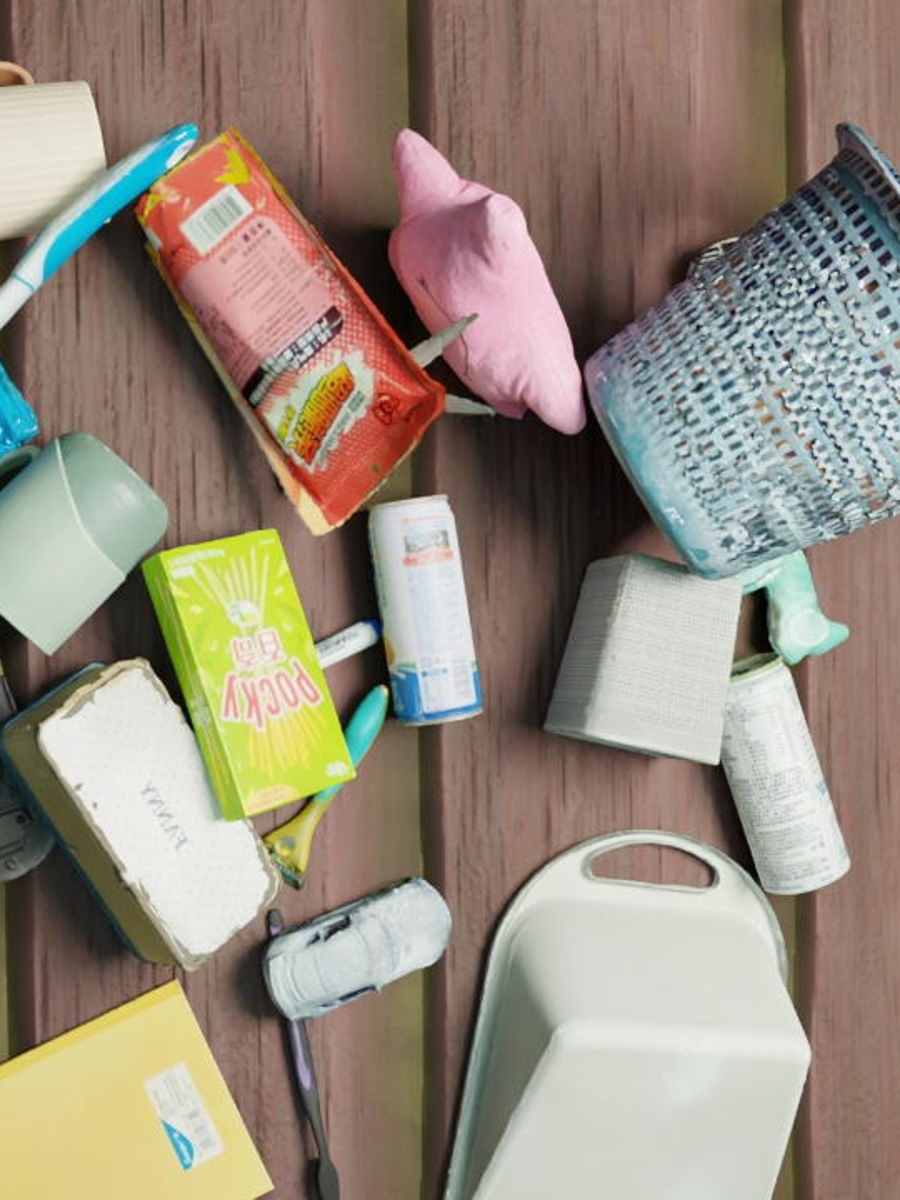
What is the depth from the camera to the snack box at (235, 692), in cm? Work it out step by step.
Opposite edges: (208, 540), (294, 802)
True size across the view ≈ 15.9 cm
Apparent size = √((294 - 208)² + (802 - 540)²) = 276 px
Focal length ≈ 1530 px
Depth = focal length × true size / apparent size = 1530 × 15.9 / 276 = 88.1 cm
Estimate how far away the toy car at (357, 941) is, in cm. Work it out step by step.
Opposite edges: (267, 990), (448, 908)
True size across the view ≈ 12.1 cm
Apparent size = √((448 - 267)² + (990 - 908)²) = 199 px
Depth = focal length × true size / apparent size = 1530 × 12.1 / 199 = 93.0 cm
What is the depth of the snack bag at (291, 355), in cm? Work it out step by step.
Opposite edges: (153, 184), (389, 477)
True size across the view ≈ 21.2 cm
Apparent size = √((389 - 153)² + (477 - 184)²) = 376 px
Depth = focal length × true size / apparent size = 1530 × 21.2 / 376 = 86.3 cm
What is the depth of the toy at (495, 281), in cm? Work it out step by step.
Opposite edges: (402, 130), (519, 419)
True size across the view ≈ 18.1 cm
Apparent size = √((519 - 402)² + (419 - 130)²) = 312 px
Depth = focal length × true size / apparent size = 1530 × 18.1 / 312 = 88.8 cm
